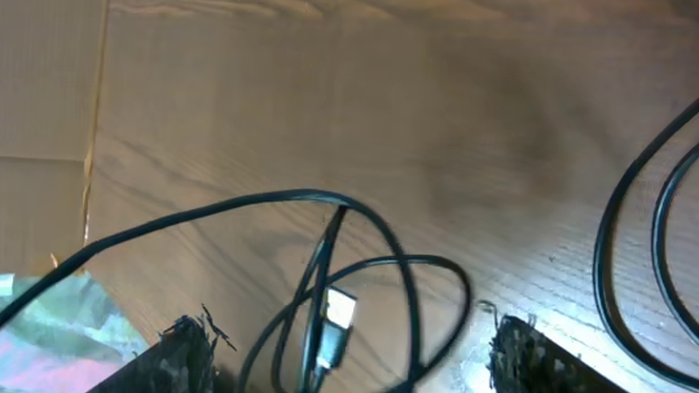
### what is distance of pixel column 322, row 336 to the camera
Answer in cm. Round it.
That's 35 centimeters.

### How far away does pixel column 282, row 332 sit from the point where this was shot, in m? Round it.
About 0.39 meters from the camera.

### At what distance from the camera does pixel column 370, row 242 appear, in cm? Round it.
Close to 32 centimeters.

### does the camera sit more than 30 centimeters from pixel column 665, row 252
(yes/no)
No.

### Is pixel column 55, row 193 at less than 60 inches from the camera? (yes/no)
Yes.

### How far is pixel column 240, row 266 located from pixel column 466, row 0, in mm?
Around 319 millimeters, point to point.

